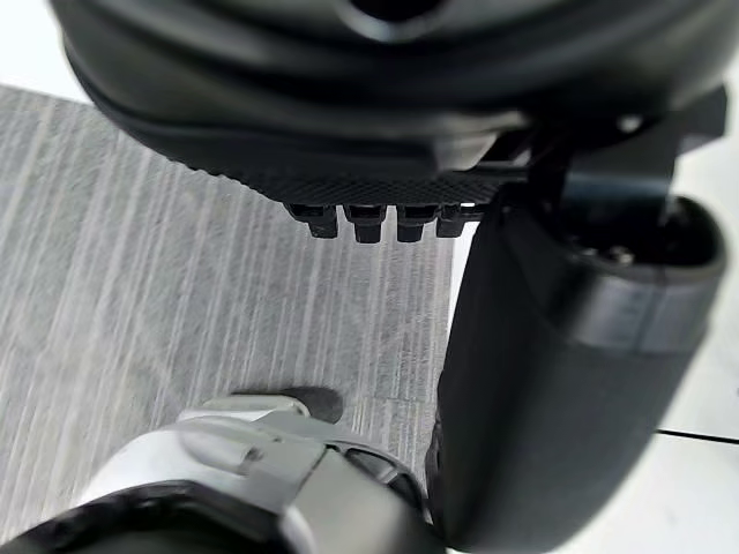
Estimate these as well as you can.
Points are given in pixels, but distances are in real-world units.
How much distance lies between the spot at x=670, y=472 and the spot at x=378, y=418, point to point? 16.4 in
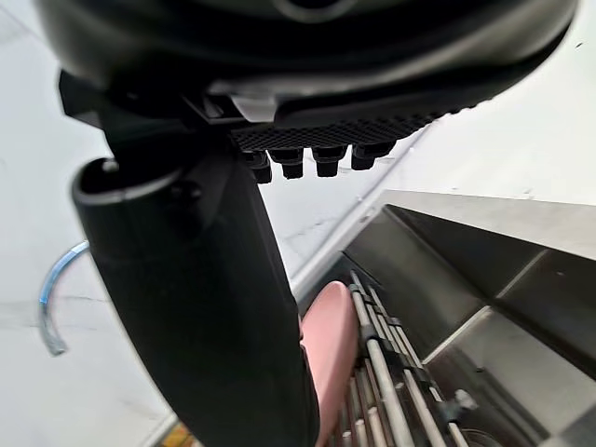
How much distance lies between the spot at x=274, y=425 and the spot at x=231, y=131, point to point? 2.8 in
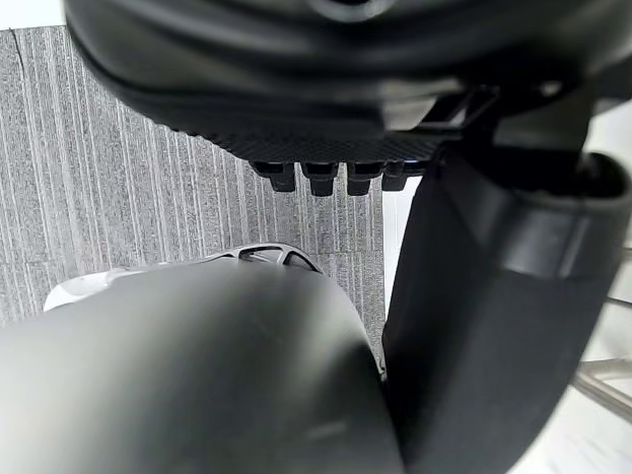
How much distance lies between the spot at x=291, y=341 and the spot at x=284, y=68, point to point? 2.3 in
